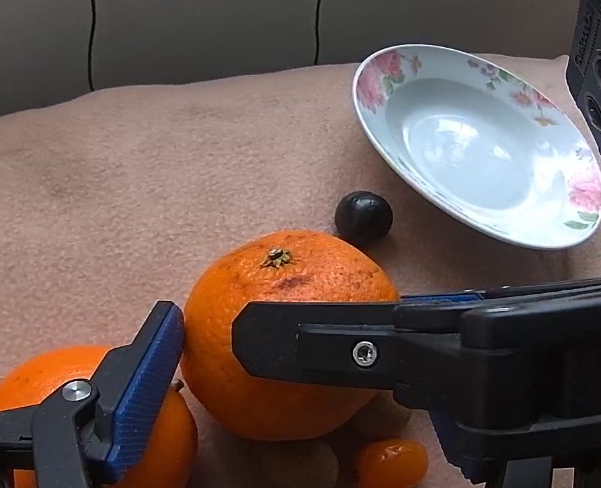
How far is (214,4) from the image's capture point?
1.102 feet

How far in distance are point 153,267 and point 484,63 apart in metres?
0.277

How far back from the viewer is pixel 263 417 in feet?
0.353

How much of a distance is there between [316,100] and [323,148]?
48 mm

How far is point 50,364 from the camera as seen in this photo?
9.9cm

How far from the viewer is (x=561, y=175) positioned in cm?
23.7

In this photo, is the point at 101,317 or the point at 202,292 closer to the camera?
the point at 202,292

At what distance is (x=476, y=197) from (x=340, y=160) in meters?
0.085

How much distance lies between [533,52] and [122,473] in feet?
2.661

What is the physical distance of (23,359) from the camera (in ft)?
0.459

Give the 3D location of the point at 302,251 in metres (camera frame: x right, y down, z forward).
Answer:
(0.001, 0.002, 0.126)

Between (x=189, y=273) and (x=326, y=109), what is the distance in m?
0.144

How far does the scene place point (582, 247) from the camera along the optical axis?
8.91 inches

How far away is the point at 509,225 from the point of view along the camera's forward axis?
0.680 ft

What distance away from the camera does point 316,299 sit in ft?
0.368

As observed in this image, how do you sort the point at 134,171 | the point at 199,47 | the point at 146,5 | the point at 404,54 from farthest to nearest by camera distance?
the point at 199,47
the point at 146,5
the point at 404,54
the point at 134,171

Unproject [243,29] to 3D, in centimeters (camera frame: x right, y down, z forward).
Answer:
(-5.8, -21.3, 37.0)

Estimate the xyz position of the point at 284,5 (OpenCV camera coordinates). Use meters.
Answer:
(-0.016, -0.239, 0.367)

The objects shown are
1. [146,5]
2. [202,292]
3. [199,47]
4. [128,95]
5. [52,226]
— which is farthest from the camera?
[199,47]

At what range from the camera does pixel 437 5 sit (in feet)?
1.457

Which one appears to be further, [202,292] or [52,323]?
[52,323]

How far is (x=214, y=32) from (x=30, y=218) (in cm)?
27.4

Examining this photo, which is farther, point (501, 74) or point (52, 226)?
point (501, 74)
